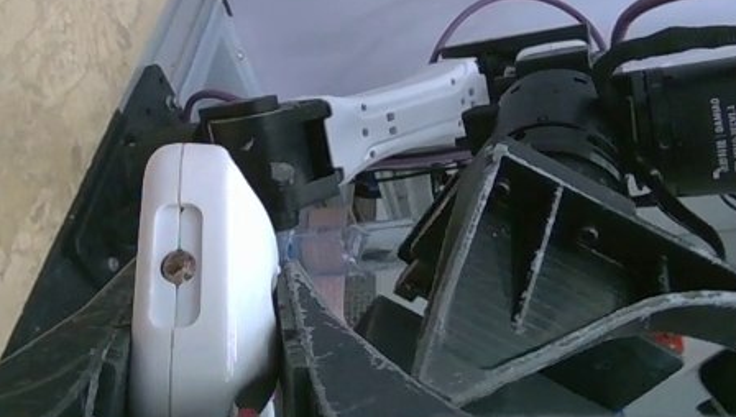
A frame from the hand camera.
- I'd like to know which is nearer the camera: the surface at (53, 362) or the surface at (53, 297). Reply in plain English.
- Pretty sure it's the surface at (53, 362).
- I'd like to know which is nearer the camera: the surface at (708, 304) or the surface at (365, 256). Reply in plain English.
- Pretty sure it's the surface at (708, 304).
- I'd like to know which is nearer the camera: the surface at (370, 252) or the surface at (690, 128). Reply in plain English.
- Pretty sure it's the surface at (690, 128).
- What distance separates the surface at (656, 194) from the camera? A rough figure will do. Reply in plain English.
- I'd estimate 12 inches.
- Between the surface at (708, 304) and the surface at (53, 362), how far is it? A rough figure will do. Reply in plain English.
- Straight line: 8 inches.
